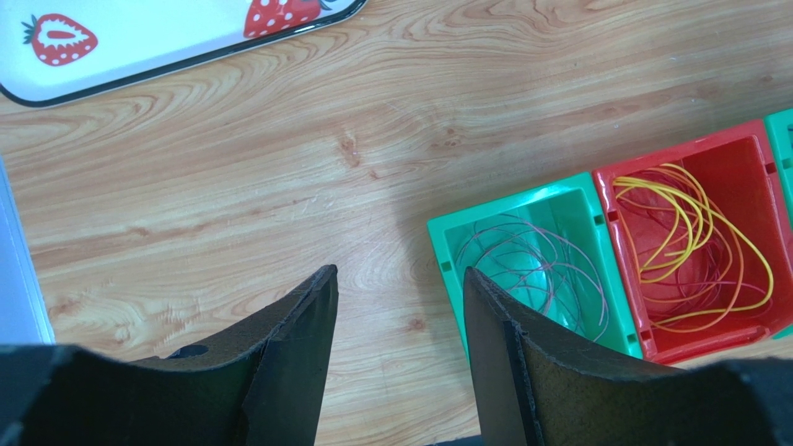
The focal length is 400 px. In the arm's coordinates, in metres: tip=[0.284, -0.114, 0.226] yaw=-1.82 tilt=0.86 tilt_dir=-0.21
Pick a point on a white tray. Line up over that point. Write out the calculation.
White tray: at (106, 44)
Going straight down, the gripper lands at: (412, 242)
Offset right in the picture ≈ -0.280 m
Offset up in the picture ≈ 0.177 m
Picture right, in the arm's axes = (cos(yaw), sin(yaw)) = (cos(-1.82), sin(-1.82)) = (-0.247, -0.969)
Picture up, in the arm's axes = (-sin(yaw), cos(yaw)) = (0.969, -0.247)
Move = offset right × picture right + offset up × picture up = -0.280 × (-0.247, -0.969) + 0.177 × (0.969, -0.247) = (0.241, 0.228) m
Goal = tip + move = (0.284, -0.114) + (0.241, 0.228) = (0.525, 0.114) m
Distance to move = √(0.241² + 0.228²) = 0.332 m
Lined up before the move (within 0.02 m)? 0.332 ≥ 0.02, so no
